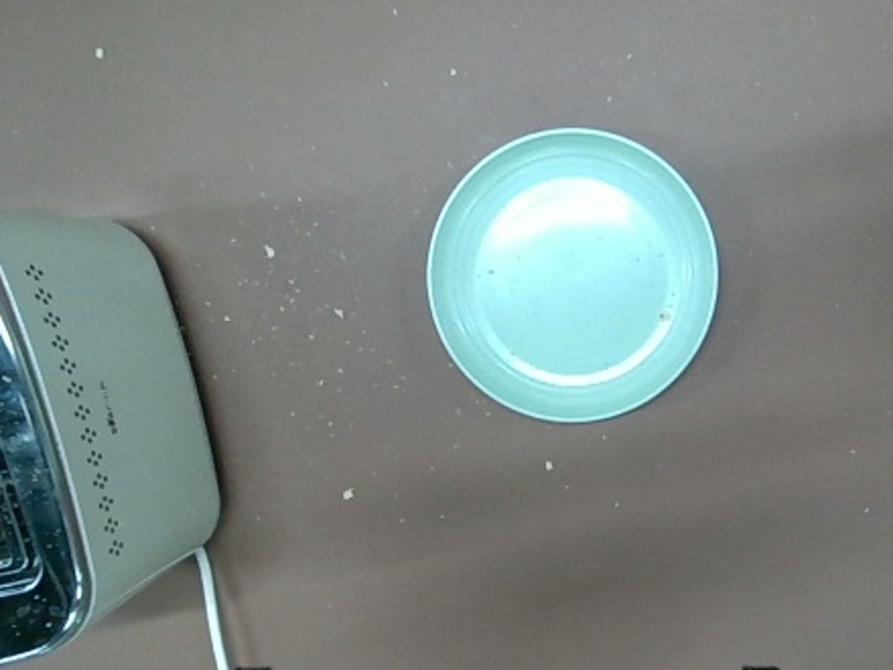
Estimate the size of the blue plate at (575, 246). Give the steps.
True size: about 19.8 cm
Edges: (572, 130), (572, 421)
Size in pixels = 421 - 130 = 291 px
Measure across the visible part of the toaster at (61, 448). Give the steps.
True size: about 24.7 cm
Edges: (61, 218), (61, 644)
Size in pixels = 644 - 218 = 426 px
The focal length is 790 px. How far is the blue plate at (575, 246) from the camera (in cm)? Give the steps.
Depth = focal length * true size / size in pixels = 790 * 19.8 / 291 = 53.8 cm
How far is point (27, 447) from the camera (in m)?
0.399
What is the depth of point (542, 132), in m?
0.522
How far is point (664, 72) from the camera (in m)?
0.535
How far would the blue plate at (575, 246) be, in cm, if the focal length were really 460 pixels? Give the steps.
Depth = focal length * true size / size in pixels = 460 * 19.8 / 291 = 31.3 cm
